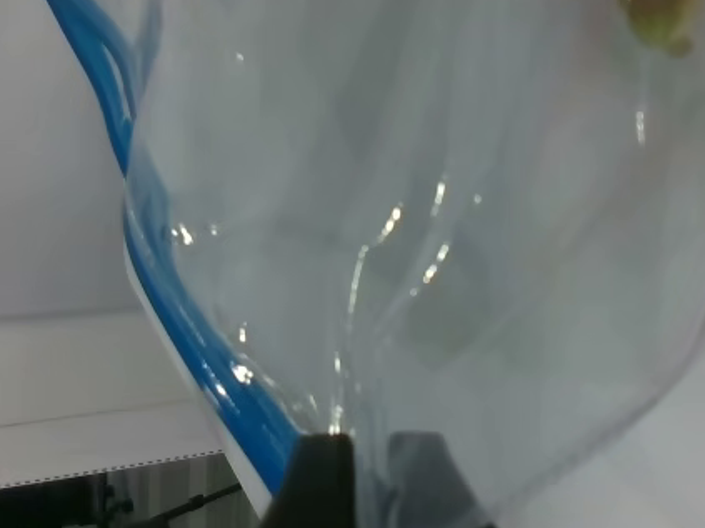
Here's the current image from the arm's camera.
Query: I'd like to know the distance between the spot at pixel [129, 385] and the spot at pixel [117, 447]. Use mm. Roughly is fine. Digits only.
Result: 100
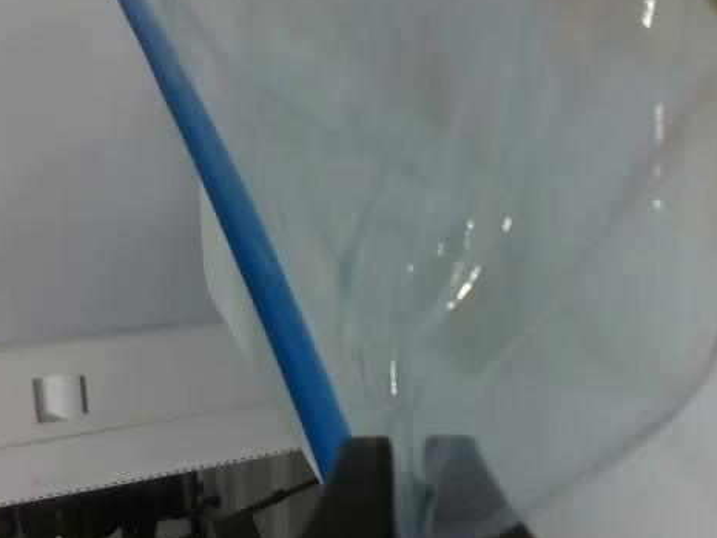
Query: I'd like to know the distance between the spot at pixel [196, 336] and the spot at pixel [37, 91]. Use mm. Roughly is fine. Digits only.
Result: 453
